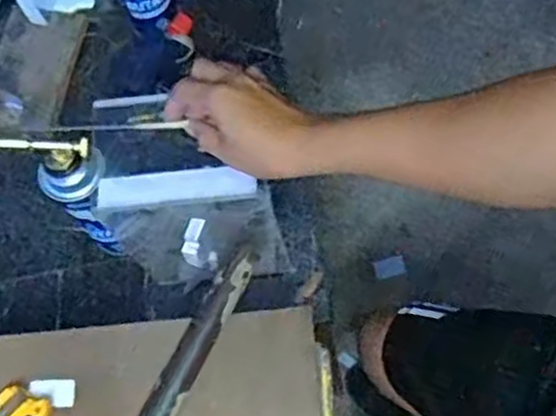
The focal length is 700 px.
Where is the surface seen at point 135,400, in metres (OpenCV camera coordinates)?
(-0.122, 0.167, 0.611)

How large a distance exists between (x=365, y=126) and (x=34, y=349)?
1.129 feet

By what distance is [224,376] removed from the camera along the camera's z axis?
596 mm

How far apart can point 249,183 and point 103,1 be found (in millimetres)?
494

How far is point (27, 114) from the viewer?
0.939 metres

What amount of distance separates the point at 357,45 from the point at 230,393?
4.099 feet

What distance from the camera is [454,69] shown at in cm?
167.7

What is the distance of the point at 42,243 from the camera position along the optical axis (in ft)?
2.890

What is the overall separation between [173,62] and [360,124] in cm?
48.1

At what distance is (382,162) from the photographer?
0.540 metres

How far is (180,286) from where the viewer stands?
0.836 meters

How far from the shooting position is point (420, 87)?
1.716 metres

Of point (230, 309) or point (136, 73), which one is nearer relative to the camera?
point (230, 309)

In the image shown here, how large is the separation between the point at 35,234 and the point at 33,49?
9.76 inches

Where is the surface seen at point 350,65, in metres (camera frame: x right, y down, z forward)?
(0.177, -0.336, 1.704)

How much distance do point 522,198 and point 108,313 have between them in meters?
0.525

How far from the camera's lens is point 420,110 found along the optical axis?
0.528m

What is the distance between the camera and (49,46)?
97.1cm

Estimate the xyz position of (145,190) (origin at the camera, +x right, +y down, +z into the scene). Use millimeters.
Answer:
(-118, -14, 656)
